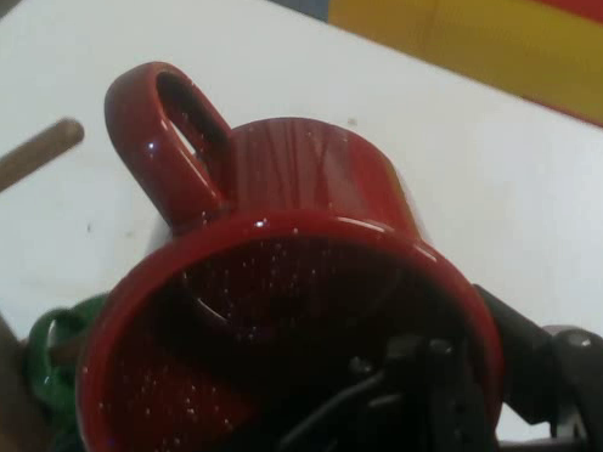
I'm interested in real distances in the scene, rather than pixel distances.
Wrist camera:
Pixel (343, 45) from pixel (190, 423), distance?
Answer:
55.0 cm
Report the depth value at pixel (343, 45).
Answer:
68.7 cm
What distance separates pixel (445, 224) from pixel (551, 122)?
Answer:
16.0 cm
